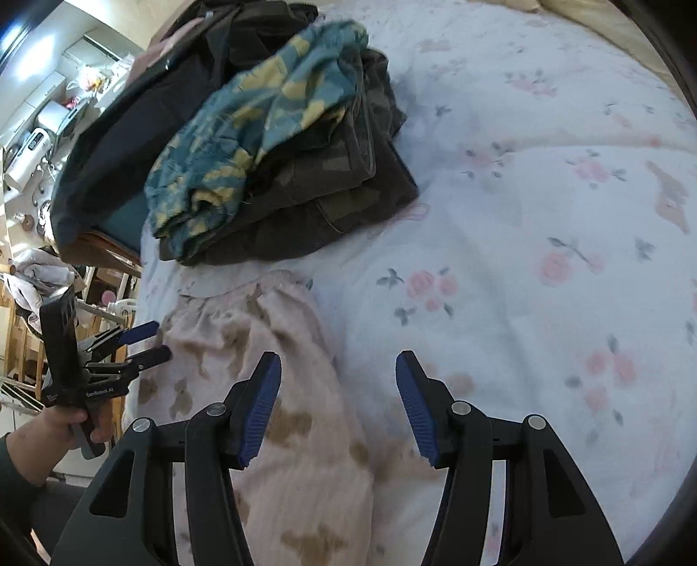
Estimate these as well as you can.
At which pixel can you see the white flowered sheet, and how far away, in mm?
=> [523, 261], 143 mm
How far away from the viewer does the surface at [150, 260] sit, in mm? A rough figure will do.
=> About 360 mm from the camera.
